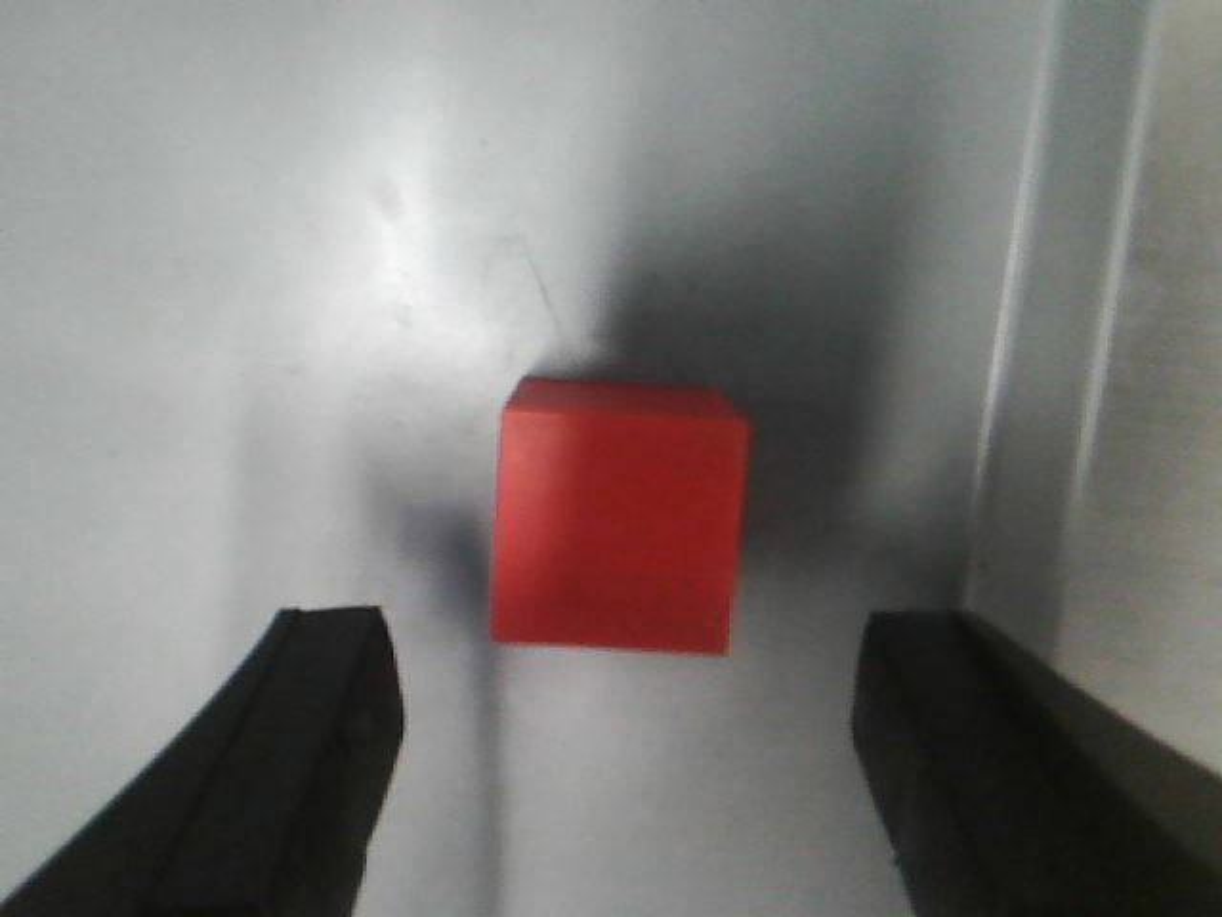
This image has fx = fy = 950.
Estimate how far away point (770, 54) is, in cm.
15.8
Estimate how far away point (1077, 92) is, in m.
0.159
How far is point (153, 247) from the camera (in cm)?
16.5
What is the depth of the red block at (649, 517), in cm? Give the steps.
Actual size ≈ 3.5 cm
Edge pixels: (498, 508), (740, 523)
Apparent size = sqrt((740 - 498)^2 + (523 - 508)^2) = 242 px
Depth = focal length * actual size / apparent size = 950 * 3.5 / 242 = 13.7 cm
